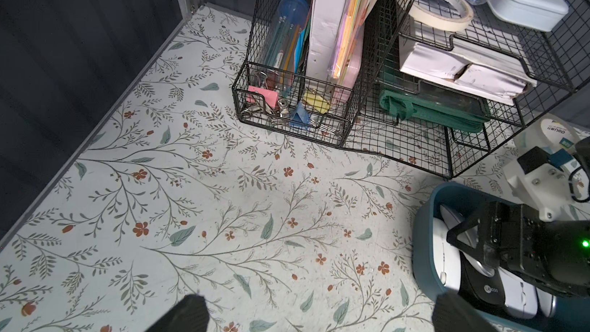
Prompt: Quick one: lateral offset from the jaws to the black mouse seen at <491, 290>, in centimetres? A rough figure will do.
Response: 24 right

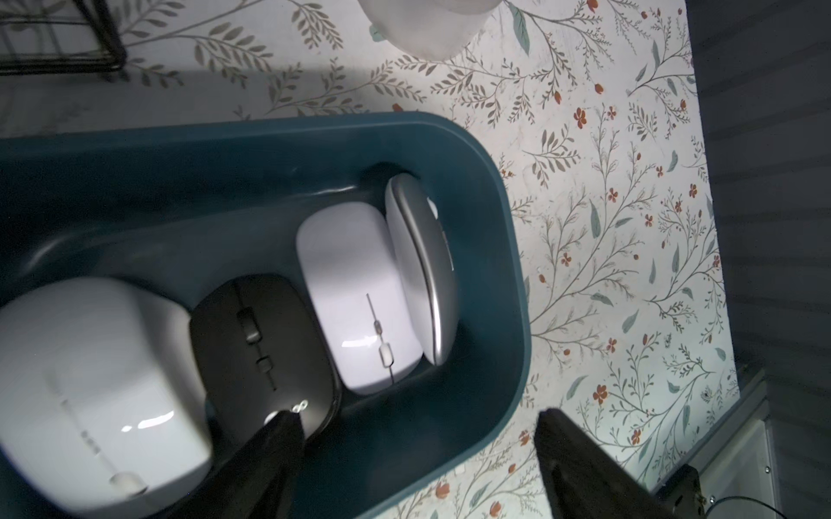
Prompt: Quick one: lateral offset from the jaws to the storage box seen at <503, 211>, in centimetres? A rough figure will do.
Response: 5 right

